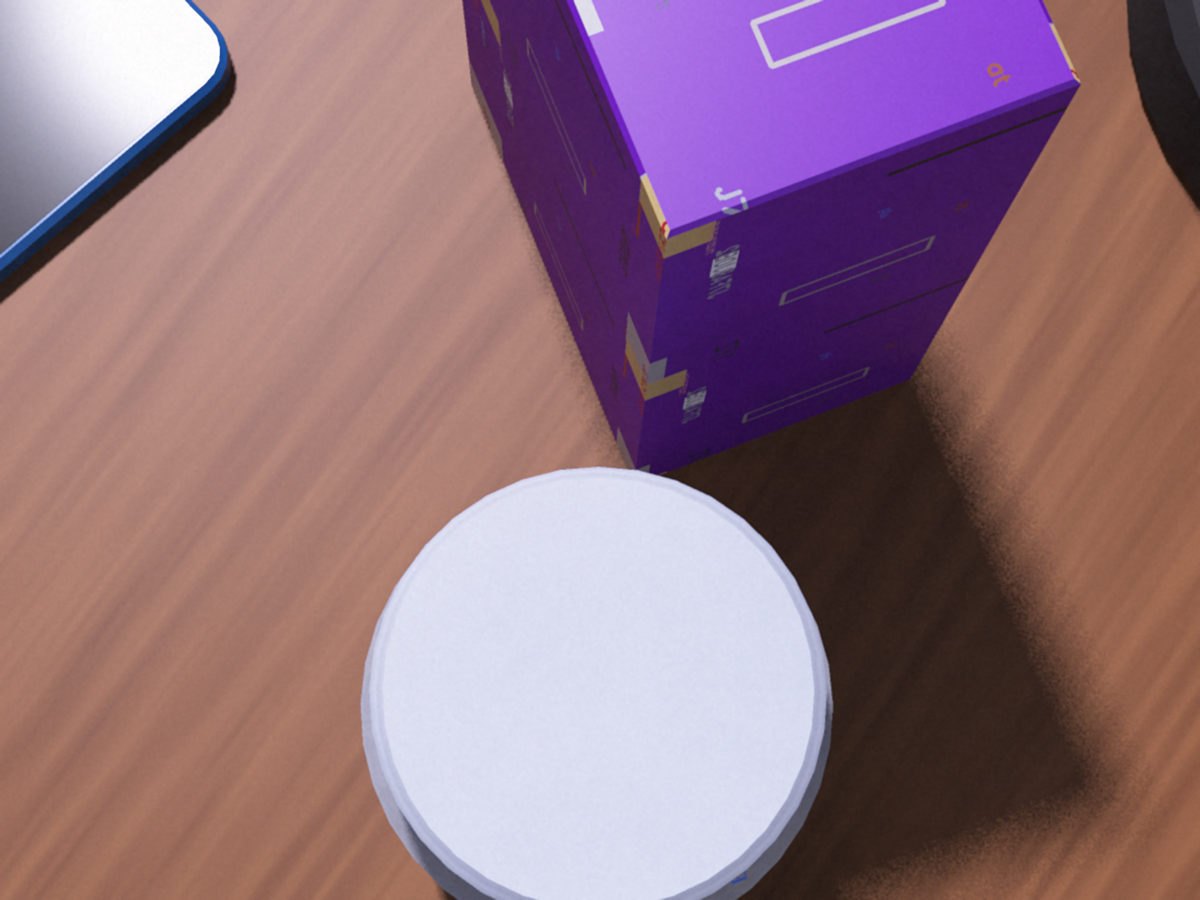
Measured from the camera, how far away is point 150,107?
0.47m

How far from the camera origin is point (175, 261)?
1.562 feet

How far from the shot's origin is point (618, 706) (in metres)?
0.33

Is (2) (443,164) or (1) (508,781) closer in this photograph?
(1) (508,781)

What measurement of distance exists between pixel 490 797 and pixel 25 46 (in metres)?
0.23

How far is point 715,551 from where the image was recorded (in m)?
0.33

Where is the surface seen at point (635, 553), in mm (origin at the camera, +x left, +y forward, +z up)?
(-5, 333, -15)

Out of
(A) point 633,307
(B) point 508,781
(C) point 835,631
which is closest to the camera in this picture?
(B) point 508,781

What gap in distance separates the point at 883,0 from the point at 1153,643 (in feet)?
0.62

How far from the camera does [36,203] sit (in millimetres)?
470

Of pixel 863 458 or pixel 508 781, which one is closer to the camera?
pixel 508 781

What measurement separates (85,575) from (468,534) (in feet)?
0.50

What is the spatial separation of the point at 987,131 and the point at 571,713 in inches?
3.91

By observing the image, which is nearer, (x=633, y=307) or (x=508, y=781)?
(x=508, y=781)

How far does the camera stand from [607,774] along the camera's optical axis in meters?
0.33

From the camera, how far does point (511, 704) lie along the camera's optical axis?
328 millimetres

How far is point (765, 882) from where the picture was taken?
1.478ft

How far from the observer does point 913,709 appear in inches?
18.04

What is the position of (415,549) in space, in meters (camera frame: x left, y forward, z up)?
(0.037, 0.464, -0.020)

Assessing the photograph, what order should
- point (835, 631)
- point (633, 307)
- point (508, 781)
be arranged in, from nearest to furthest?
point (508, 781), point (633, 307), point (835, 631)

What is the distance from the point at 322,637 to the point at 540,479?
135 mm

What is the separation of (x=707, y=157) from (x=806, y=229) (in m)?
0.03

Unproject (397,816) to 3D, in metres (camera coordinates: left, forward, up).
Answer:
(0.030, 0.343, -0.054)
